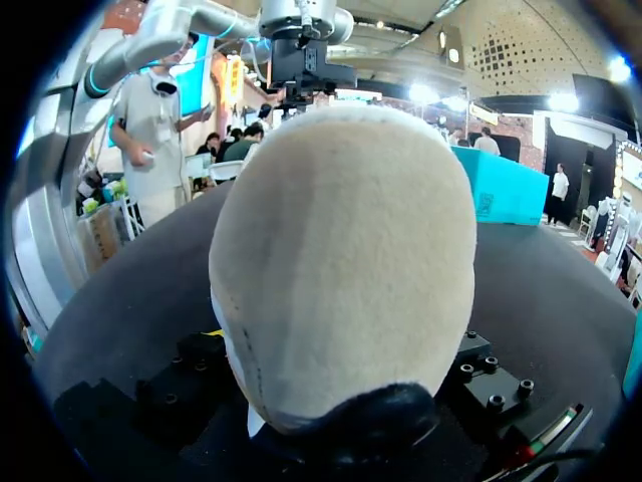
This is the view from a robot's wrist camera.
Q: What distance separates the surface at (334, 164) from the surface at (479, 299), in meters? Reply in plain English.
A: Going straight from the surface at (334, 164) to the surface at (479, 299) covers 0.190m.
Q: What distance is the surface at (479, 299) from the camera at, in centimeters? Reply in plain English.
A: Measured from the camera, the surface at (479, 299) is 15.9cm away.
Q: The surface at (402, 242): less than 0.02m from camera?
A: no
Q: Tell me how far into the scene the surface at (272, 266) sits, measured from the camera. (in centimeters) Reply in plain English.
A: Along the camera's viewing axis, the surface at (272, 266) is 4.6cm out.
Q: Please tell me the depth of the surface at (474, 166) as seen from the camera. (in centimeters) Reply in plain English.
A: Along the camera's viewing axis, the surface at (474, 166) is 30.5cm out.
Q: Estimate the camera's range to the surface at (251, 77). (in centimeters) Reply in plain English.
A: From the lens, the surface at (251, 77) is about 378.2cm away.
